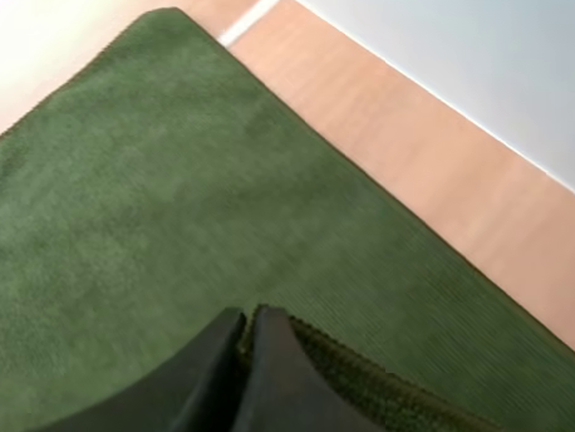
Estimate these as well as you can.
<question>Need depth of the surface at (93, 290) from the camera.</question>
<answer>around 0.290 m</answer>
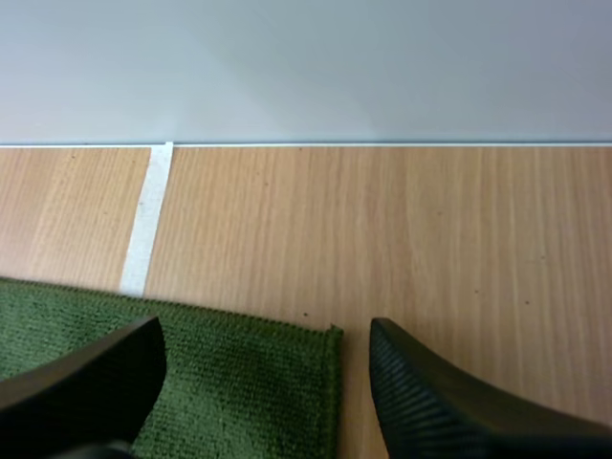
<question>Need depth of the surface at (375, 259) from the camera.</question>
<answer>around 0.131 m</answer>
